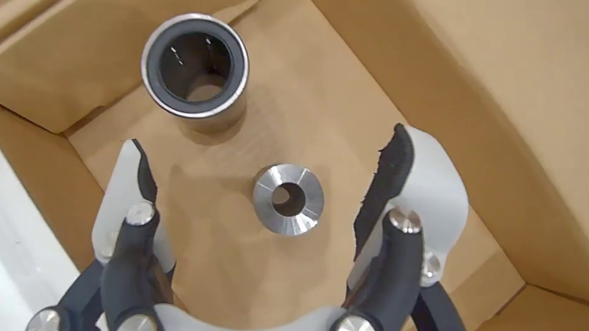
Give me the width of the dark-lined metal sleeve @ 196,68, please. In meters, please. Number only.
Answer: 0.051
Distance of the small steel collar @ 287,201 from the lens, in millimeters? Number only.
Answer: 163
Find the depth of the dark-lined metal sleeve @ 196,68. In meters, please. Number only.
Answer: 0.181
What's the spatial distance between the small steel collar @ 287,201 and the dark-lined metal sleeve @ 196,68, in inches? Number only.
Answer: 3.8
